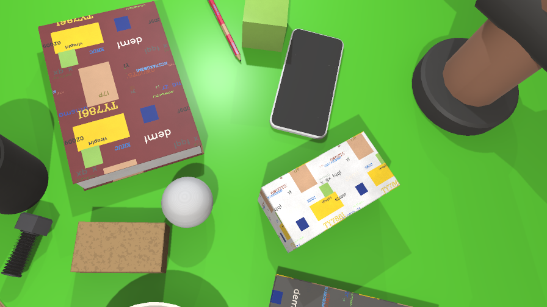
| measured distance the book at pixel <118, 95> to the cube at pixel <264, 24> | 19.9 cm. |
| farther object (the cube at pixel <264, 24> | the box at pixel <121, 247>) | The cube. |
| distance the box at pixel <121, 247> to the spot at pixel <300, 232> | 18.8 cm. |
